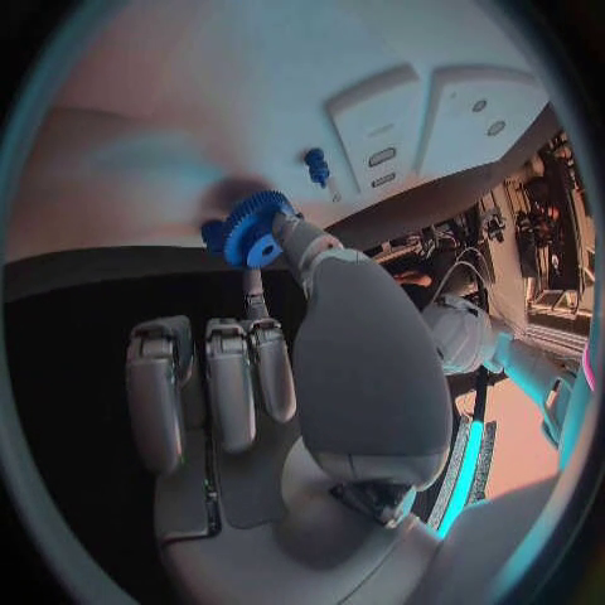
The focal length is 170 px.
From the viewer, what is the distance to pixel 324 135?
0.088m

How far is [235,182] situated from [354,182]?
113 millimetres

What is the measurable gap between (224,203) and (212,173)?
34 millimetres

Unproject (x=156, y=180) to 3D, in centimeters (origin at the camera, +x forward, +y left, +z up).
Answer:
(6.9, 8.2, 5.7)

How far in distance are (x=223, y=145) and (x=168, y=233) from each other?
89 mm

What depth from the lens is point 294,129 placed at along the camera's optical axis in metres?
0.078

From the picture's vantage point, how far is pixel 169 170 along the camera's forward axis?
0.069 metres

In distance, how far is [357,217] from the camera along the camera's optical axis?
25.0cm

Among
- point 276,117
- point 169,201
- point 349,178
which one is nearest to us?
point 276,117

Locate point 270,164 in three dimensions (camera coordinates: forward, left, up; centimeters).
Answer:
(10.1, 1.9, 7.5)

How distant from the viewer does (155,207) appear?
0.282 feet

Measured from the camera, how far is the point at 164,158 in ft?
0.197

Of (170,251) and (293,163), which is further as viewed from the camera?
(170,251)

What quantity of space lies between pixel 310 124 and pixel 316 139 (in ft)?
0.043

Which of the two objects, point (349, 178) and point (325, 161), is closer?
point (325, 161)

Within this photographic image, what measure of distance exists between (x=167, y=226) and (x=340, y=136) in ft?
0.458

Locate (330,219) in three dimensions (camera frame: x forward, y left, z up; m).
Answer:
(0.230, -0.047, 0.094)

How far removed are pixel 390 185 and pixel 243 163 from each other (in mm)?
159

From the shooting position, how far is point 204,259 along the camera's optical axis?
22.6 cm

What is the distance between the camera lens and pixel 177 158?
0.212 feet

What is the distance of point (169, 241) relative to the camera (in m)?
0.130

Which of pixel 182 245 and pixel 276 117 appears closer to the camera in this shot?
pixel 276 117

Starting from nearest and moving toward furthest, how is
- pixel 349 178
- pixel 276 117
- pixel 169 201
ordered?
pixel 276 117
pixel 169 201
pixel 349 178
